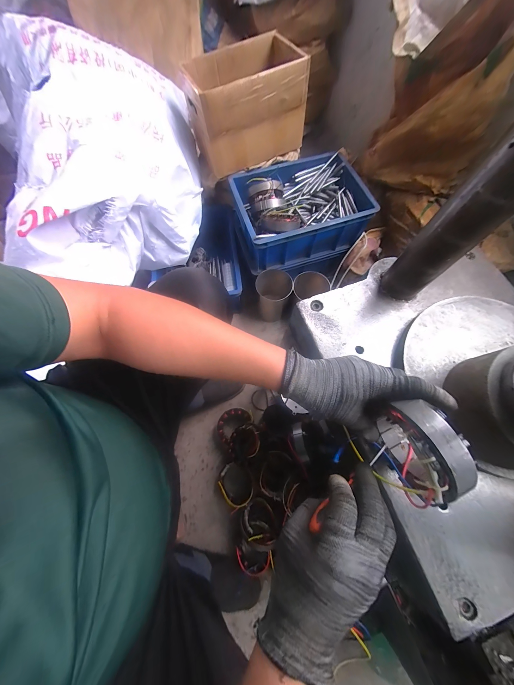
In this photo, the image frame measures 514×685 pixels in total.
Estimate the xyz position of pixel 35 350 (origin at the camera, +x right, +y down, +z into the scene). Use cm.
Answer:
(-19.8, 0.7, 20.4)

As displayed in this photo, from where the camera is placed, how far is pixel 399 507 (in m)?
0.30

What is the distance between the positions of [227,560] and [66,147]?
44.71 inches

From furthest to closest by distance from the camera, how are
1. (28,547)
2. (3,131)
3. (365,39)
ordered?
(3,131)
(365,39)
(28,547)

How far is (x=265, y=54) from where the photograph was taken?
27.46 inches

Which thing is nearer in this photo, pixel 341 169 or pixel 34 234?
pixel 34 234

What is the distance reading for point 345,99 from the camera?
1.10 m

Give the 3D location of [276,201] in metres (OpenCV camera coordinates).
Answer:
(0.061, -0.446, 0.723)

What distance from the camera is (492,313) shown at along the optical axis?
37.3cm

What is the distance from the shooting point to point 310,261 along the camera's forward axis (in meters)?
0.83

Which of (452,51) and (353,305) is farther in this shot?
(452,51)

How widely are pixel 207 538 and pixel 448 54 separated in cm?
143.5

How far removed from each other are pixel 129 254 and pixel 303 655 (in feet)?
2.76

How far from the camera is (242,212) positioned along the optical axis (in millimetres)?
723

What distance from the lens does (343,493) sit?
0.747 feet

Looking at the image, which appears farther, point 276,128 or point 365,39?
point 365,39

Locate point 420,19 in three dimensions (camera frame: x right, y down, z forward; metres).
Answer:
(0.424, -0.838, 0.593)

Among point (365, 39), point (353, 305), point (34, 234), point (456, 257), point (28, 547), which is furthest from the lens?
point (365, 39)

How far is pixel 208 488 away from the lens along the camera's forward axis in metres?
0.69

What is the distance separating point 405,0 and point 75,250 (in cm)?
105.9

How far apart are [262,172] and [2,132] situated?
1.22 meters

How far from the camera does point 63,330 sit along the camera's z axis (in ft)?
0.72

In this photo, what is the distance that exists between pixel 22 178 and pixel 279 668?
3.090 ft
